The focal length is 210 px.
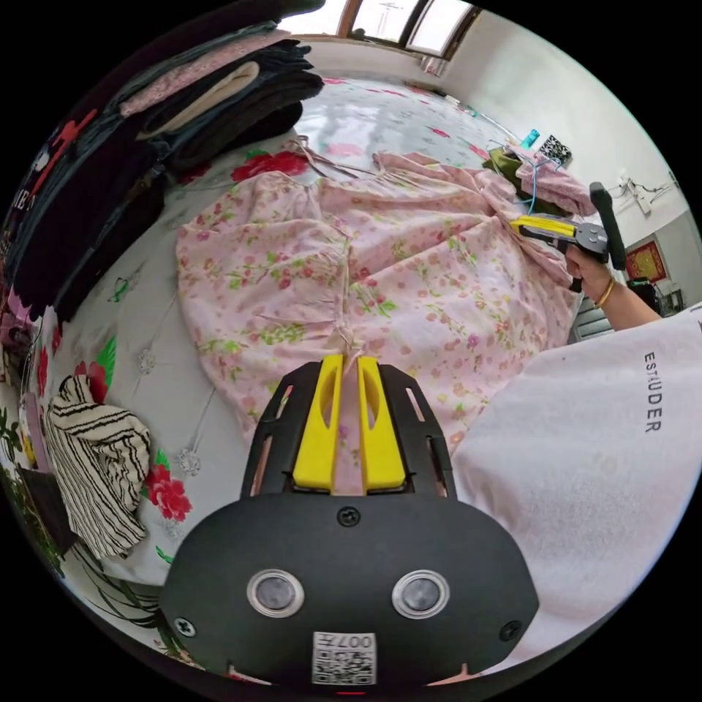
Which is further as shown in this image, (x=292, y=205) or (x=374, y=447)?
(x=292, y=205)

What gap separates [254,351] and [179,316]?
0.441 feet

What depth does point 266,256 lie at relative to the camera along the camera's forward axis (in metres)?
0.239

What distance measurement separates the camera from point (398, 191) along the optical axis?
27.8cm

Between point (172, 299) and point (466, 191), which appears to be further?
point (466, 191)

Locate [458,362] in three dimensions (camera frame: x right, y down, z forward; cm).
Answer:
(13.2, 0.7, 23.9)

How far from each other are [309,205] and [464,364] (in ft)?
1.012

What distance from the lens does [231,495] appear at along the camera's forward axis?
0.621 feet

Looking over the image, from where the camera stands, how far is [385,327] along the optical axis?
238mm

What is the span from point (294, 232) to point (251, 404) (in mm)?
225

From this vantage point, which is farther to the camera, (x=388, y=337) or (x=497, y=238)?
(x=497, y=238)

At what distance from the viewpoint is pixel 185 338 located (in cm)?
21.5

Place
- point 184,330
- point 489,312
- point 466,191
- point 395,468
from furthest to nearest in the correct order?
1. point 466,191
2. point 489,312
3. point 184,330
4. point 395,468

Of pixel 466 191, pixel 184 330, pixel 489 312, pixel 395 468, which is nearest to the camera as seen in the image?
pixel 395 468

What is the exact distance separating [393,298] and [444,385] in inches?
5.00

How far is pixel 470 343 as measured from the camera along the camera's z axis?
0.781ft

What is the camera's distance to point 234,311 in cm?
22.5

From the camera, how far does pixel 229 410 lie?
212mm

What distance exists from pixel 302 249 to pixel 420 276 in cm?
16.5

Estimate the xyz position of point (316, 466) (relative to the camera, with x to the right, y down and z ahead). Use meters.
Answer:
(-0.013, 0.038, 0.064)

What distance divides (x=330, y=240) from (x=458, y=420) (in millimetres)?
273

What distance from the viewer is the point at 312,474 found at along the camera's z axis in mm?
62

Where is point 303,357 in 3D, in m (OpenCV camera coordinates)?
(-0.055, 0.001, 0.223)
